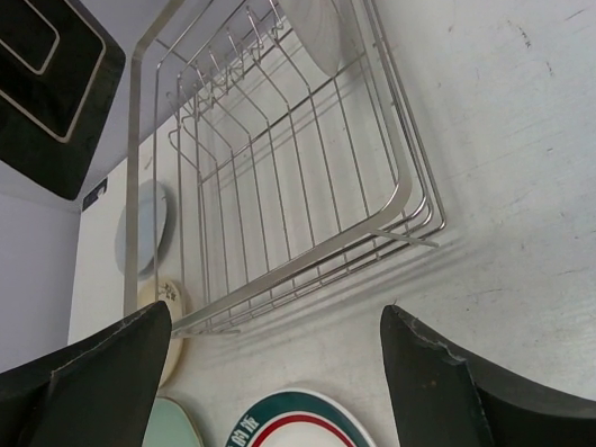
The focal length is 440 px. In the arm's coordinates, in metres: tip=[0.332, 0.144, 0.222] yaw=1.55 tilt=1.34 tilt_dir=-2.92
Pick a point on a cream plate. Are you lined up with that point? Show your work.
Cream plate: pixel (178, 302)
Spot straight below the gripper: (503, 371)
Error right in the picture ≈ -0.380 m
Error up in the picture ≈ 0.114 m
Picture right, in the arm's axes = (cos(yaw), sin(yaw)) = (cos(1.55), sin(1.55)) = (0.021, 1.000)
Picture up, in the arm's axes = (-sin(yaw), cos(yaw)) = (-1.000, 0.021)
Move = error right × picture right + error up × picture up = -0.380 × (0.021, 1.000) + 0.114 × (-1.000, 0.021) = (-0.122, -0.378) m
Goal = tip + move = (0.332, 0.144) + (-0.122, -0.378) = (0.210, -0.234) m
Length of the move = √((-0.122)² + (-0.378)²) = 0.397 m
Lined up (within 0.02 m)? 0.397 ≥ 0.02, so no
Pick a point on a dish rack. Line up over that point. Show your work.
Dish rack: pixel (296, 167)
Spot straight below the gripper: (503, 371)
Error right in the picture ≈ -0.177 m
Error up in the picture ≈ 0.225 m
Picture right, in the arm's axes = (cos(yaw), sin(yaw)) = (cos(1.55), sin(1.55)) = (0.021, 1.000)
Picture up, in the arm's axes = (-sin(yaw), cos(yaw)) = (-1.000, 0.021)
Move = error right × picture right + error up × picture up = -0.177 × (0.021, 1.000) + 0.225 × (-1.000, 0.021) = (-0.229, -0.172) m
Goal = tip + move = (0.332, 0.144) + (-0.229, -0.172) = (0.103, -0.028) m
Length of the move = √((-0.229)² + (-0.172)²) = 0.286 m
Lined up already (within 0.02 m)? 0.286 ≥ 0.02, so no
